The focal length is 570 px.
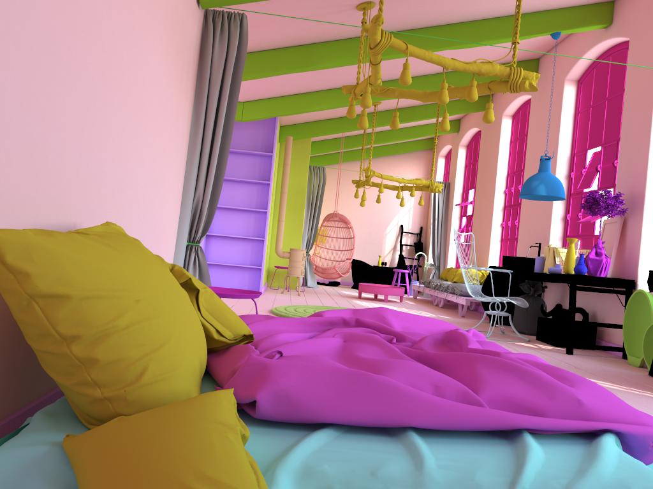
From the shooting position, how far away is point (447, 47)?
6622 millimetres

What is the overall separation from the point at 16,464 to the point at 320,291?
10164 millimetres

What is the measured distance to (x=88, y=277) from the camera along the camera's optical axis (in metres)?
1.57

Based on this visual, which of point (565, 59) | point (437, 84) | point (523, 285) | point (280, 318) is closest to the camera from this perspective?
point (280, 318)

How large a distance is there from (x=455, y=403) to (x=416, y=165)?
535 inches

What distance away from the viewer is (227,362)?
7.32ft

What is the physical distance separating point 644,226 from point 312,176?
809 cm

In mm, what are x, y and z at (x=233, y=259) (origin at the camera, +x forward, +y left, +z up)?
(9489, 1557, -142)

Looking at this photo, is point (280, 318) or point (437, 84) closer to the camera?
point (280, 318)

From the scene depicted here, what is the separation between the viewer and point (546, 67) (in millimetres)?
8480

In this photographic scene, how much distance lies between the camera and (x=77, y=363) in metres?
1.53

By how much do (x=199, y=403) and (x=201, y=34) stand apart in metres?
4.05

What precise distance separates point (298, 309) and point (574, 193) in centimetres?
407

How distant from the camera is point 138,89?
122 inches

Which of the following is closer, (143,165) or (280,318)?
(280,318)

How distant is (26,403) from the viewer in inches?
82.3

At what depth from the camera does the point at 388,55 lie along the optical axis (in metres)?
6.58

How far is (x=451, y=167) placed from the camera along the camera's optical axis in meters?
13.2

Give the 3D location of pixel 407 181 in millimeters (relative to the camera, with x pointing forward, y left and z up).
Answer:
(10195, -1466, 1250)

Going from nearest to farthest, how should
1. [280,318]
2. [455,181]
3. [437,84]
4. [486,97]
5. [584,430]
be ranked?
[584,430] → [280,318] → [437,84] → [486,97] → [455,181]

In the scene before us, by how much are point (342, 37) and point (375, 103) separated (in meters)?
3.45

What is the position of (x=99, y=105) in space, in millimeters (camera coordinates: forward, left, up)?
(2549, 1022, 658)

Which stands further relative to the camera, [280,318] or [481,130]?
[481,130]
